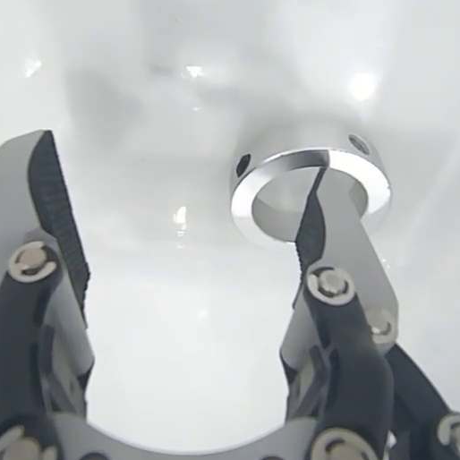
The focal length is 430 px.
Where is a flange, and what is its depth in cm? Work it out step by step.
Location: (274, 172)
Endpoints: (230, 202), (378, 155)
Size in the image = sqrt((378 - 230)^2 + (202 - 155)^2) = 155 px
Actual size ≈ 4.7 cm
Distance from the camera = focal length * actual size / size in the image = 430 * 4.7 / 155 = 13.0 cm
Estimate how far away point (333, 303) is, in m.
0.083
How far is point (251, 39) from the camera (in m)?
0.116
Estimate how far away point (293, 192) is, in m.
0.149
